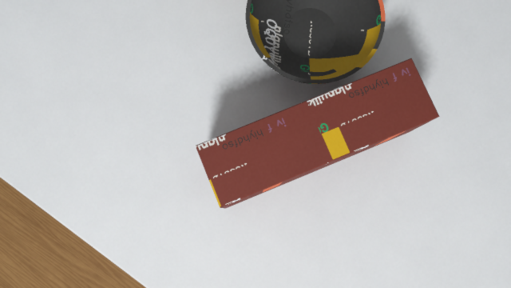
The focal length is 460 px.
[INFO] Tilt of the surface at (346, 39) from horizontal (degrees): 40°
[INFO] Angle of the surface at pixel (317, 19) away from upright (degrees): 90°
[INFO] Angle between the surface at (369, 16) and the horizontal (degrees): 55°
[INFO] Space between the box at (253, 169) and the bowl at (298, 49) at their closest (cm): 1.1 cm
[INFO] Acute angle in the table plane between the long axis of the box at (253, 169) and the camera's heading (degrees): 66°
